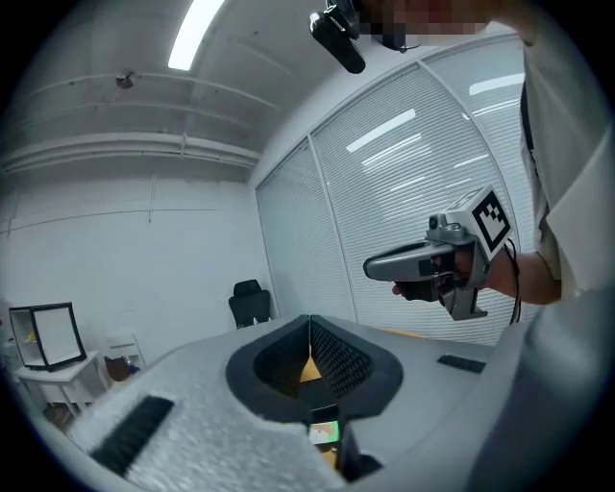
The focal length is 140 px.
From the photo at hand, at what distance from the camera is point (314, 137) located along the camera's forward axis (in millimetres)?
1178

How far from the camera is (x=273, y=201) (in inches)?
66.50

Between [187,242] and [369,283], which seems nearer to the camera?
[369,283]

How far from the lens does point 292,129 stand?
4.444ft

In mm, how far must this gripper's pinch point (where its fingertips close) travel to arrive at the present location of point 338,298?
1136

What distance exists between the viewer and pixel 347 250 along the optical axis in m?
1.064

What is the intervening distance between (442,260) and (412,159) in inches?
37.08

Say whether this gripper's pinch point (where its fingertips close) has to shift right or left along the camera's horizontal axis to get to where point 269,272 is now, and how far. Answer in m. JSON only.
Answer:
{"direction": "left", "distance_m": 0.512}

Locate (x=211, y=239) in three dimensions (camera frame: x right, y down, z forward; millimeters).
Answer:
(-1230, -64, 1663)

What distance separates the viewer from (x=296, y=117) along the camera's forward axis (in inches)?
51.08

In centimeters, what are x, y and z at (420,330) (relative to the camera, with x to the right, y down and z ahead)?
(72.2, 55.0, 71.4)

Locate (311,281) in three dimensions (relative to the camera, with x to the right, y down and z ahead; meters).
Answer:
(0.036, 0.345, 1.349)

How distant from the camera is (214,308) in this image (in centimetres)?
149.9

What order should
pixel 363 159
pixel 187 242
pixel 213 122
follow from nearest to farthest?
pixel 363 159 → pixel 187 242 → pixel 213 122

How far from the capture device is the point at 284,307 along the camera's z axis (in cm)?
170.2

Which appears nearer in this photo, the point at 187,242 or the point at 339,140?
the point at 339,140

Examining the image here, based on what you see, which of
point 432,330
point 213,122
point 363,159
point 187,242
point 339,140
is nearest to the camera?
point 432,330

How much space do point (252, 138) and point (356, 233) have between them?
2.326 meters

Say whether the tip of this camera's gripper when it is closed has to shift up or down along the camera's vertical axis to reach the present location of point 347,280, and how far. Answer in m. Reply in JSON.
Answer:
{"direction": "down", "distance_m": 0.215}

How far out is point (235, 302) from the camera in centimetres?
162.5

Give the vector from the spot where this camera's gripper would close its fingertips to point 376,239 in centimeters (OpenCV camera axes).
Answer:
(44.7, -8.7, 80.6)

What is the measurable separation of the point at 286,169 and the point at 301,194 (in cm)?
39.5

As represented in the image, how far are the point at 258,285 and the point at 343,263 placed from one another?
121.7 centimetres

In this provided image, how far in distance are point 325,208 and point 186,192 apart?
1.815m

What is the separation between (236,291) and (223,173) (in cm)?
175.8

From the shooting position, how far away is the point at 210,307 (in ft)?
4.831

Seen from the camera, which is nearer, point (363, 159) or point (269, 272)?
point (363, 159)
